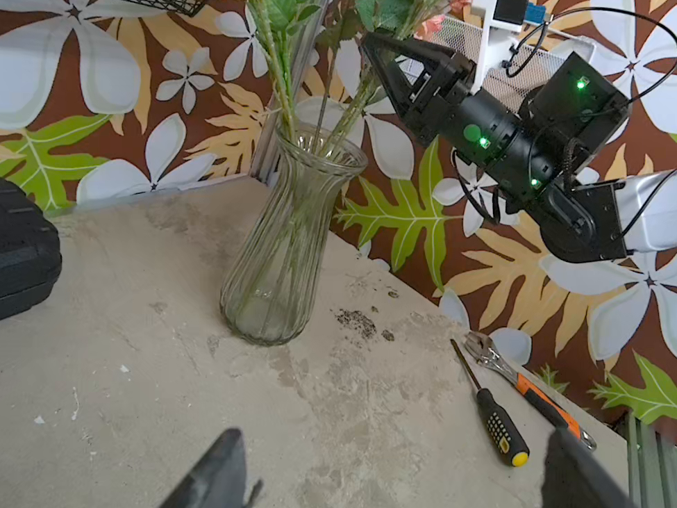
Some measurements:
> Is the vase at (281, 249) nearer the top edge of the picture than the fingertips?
Yes.
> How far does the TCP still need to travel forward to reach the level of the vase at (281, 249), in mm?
Around 354 millimeters forward.
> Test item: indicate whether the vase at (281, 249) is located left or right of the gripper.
The answer is left.
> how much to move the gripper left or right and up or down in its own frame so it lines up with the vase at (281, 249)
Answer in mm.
Move 122 millimeters left and 185 millimeters down.
